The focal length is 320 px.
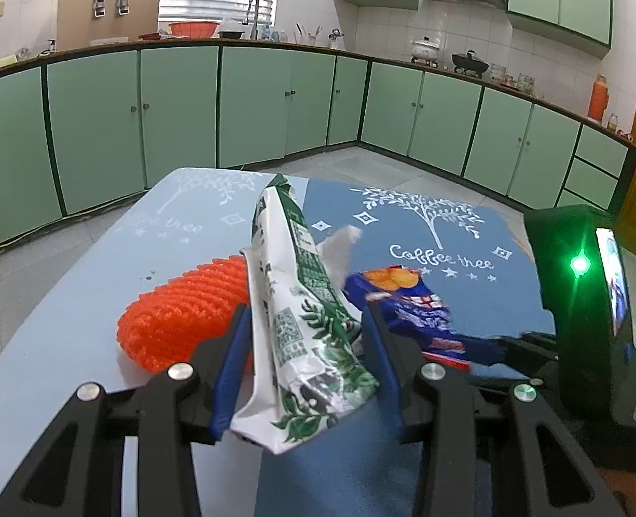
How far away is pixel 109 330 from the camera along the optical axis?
0.685ft

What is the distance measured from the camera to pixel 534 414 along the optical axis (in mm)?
57

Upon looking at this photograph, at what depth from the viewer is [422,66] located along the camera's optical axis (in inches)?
77.28

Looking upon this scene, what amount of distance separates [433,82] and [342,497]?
243.7 cm

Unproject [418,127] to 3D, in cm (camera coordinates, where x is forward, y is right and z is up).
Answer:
(219.4, 77.3, 98.2)

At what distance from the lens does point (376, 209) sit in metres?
0.425

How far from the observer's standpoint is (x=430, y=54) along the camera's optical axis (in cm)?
204.8

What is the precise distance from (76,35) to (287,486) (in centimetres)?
171.8

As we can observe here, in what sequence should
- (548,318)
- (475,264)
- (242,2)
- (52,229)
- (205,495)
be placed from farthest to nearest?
(242,2)
(52,229)
(475,264)
(548,318)
(205,495)

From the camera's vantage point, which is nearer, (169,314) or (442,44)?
(169,314)

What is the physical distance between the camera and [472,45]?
2.016 m

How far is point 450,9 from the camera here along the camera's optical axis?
6.445 feet

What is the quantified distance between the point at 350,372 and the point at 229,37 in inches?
70.11

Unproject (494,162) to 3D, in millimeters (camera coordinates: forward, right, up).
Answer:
(1910, 1243, 648)

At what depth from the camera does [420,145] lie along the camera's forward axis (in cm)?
224.4

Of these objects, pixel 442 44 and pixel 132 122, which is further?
pixel 442 44

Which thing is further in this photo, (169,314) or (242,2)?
(242,2)

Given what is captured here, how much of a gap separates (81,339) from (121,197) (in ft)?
4.569

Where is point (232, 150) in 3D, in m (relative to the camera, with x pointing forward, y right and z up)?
(1.681, -0.484, 0.607)

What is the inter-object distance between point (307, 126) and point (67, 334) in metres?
2.099

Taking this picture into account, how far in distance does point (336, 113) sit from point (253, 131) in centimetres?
78.9

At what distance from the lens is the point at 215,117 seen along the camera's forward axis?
149.4 centimetres

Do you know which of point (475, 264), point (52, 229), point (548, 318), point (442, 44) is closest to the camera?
point (548, 318)
